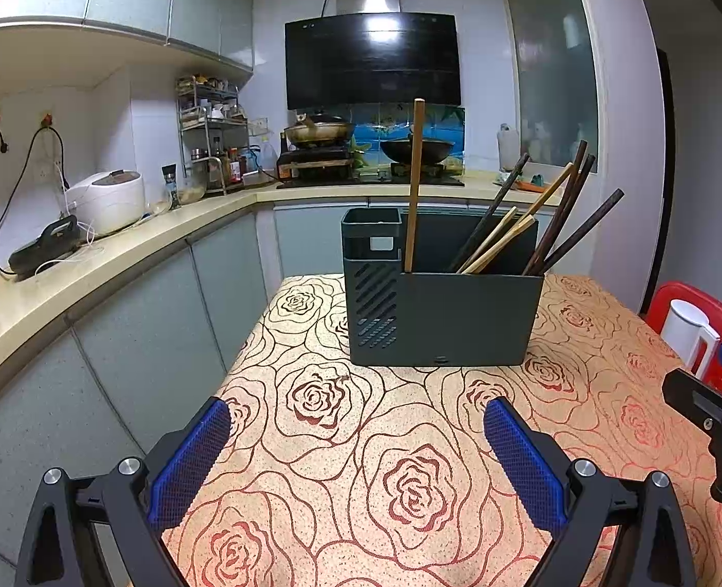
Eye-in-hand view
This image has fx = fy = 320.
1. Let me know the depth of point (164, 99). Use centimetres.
Roughly 96 centimetres.
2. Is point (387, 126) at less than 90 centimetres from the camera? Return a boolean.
False
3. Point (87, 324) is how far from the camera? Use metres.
Roughly 0.42 metres.
